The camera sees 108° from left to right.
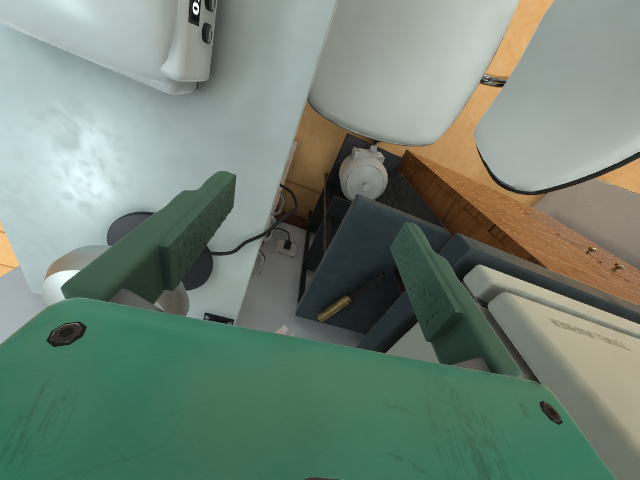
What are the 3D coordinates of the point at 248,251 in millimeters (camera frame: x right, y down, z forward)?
(-128, 21, 417)

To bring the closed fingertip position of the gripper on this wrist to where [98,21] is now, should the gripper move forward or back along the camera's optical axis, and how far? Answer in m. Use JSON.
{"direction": "forward", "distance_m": 0.034}

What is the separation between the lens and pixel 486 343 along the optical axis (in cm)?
7.9

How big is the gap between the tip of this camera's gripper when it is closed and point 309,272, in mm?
799

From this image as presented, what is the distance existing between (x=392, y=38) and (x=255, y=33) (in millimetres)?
345

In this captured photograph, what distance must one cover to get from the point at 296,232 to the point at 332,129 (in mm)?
484

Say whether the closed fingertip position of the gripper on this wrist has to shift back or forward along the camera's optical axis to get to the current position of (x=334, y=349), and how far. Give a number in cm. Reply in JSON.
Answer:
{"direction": "back", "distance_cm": 9.7}

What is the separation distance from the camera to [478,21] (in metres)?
0.439

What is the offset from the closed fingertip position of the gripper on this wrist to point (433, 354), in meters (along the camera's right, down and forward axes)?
(0.118, 0.135, 0.096)

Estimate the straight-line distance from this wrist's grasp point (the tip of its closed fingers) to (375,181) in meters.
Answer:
0.725

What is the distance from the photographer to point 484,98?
923 millimetres

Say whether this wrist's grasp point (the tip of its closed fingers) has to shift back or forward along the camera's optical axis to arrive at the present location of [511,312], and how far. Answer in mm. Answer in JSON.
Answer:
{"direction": "forward", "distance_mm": 38}

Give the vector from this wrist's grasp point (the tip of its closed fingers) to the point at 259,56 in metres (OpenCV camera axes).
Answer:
(-0.068, -0.190, 0.115)

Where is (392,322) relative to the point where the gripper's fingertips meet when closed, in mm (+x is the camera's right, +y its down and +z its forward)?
(98, 128, 170)

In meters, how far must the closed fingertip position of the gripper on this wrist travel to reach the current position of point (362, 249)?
0.416

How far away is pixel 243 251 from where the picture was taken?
0.418 meters

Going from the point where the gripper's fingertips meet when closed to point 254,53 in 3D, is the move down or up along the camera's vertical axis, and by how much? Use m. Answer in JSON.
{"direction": "up", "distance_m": 0.192}

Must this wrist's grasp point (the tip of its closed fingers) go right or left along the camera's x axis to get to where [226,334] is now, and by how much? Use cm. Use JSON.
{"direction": "left", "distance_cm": 1.8}

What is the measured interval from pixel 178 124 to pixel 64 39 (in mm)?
112

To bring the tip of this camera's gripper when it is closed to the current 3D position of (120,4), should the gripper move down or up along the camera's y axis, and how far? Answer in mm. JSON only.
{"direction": "up", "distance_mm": 159}
